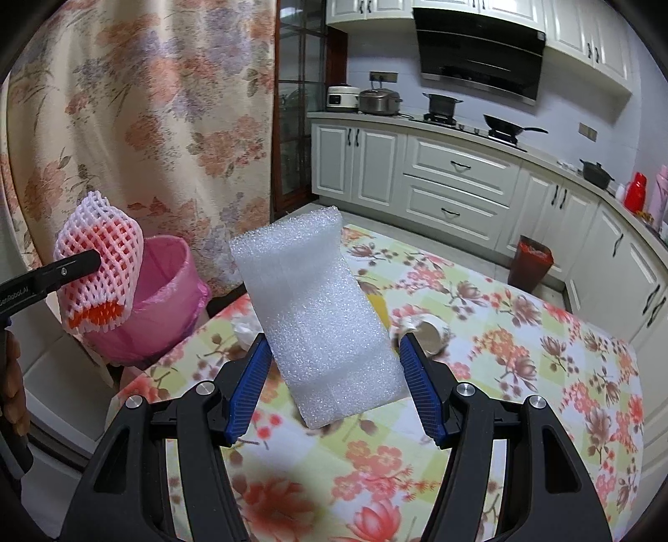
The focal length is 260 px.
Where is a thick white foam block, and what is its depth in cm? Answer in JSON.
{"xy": [337, 362], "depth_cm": 10.4}
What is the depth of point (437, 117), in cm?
139.7
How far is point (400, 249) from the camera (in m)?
0.514
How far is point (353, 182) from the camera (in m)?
1.825
